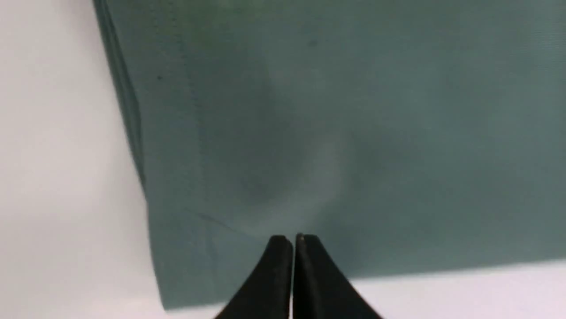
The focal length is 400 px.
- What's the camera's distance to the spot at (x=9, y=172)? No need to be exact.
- 0.16 m
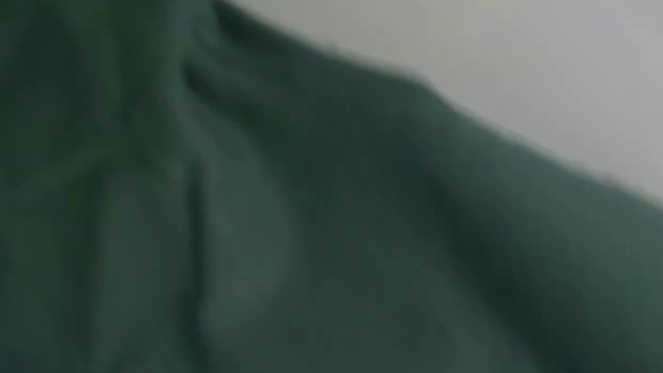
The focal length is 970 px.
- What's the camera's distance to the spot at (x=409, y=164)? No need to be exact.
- 0.25 m
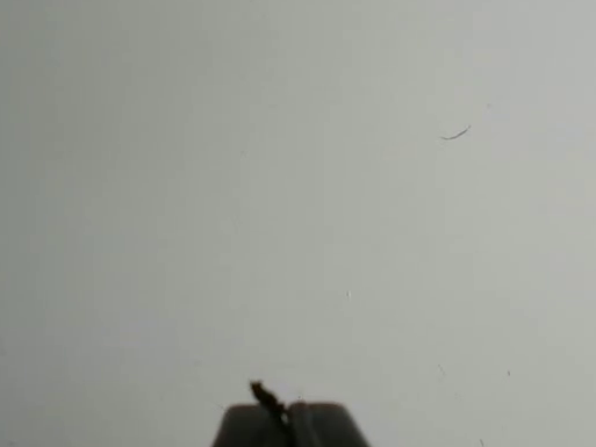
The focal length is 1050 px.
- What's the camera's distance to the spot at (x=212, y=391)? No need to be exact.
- 0.42 m
